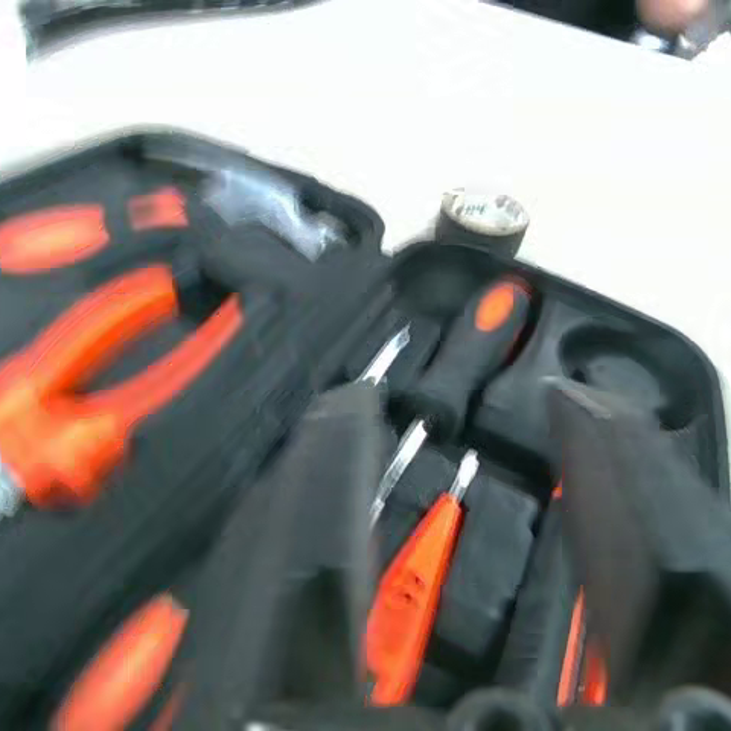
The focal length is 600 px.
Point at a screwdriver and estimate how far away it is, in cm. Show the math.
Position in the image: (410, 587)
Endpoints: (389, 567), (441, 582)
Apparent span = sqrt((441 - 389)**2 + (582 - 567)**2) = 54 px
Physical span ~ 1.3 cm
Distance = focal length * physical span / apparent span = 600 * 1.3 / 54 = 14.4 cm
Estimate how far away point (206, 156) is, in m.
0.236
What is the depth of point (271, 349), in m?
0.173
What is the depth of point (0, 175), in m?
0.201
